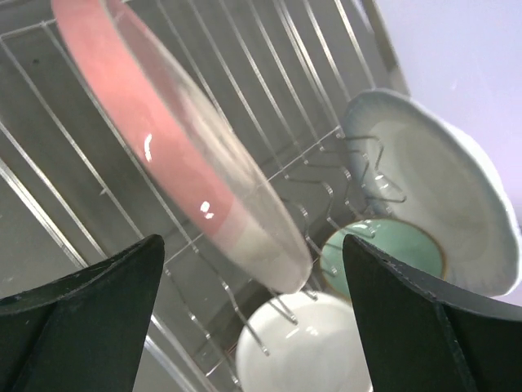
Which half of the picture (right or left) would you mask so that the part of the pink-and-cream plate @ (175, 156) disappears?
Answer: left
If you cut the photo in half but wanted to keep the part of the pink-and-cream plate @ (175, 156), which half would you keep, right or left?
Answer: left
Where, left or right, would the pale plate @ (432, 205) be in a top-bottom flipped copy of the picture?
Answer: right
